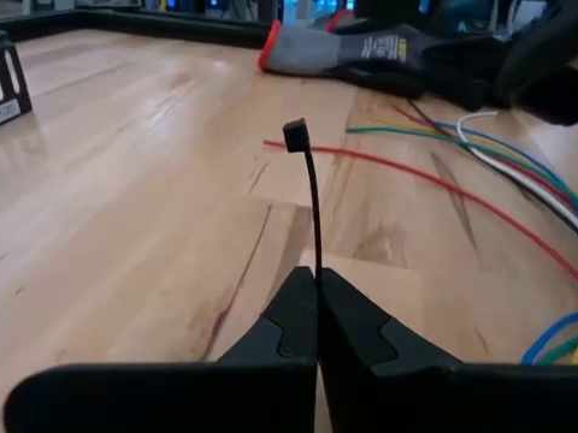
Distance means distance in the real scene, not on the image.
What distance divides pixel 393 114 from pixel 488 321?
209 mm

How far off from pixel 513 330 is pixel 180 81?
309 mm

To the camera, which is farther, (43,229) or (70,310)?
(43,229)

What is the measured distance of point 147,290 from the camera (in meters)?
0.131

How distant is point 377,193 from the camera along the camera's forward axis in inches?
7.93

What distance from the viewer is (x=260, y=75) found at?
371 mm

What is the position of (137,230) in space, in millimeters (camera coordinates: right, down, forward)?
(-62, 6, 158)

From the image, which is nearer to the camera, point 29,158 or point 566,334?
point 566,334

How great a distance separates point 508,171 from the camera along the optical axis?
23.0 centimetres

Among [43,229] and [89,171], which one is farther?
[89,171]

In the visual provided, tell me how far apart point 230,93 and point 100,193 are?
0.171 metres

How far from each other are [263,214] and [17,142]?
150 mm

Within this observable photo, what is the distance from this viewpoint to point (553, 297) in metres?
0.146

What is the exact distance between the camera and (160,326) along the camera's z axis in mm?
119

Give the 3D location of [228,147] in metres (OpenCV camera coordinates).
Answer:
(-0.036, -0.041, 0.232)

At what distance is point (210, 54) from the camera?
0.427 m

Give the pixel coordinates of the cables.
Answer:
(547, 206)

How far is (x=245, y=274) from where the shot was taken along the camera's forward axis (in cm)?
14.2
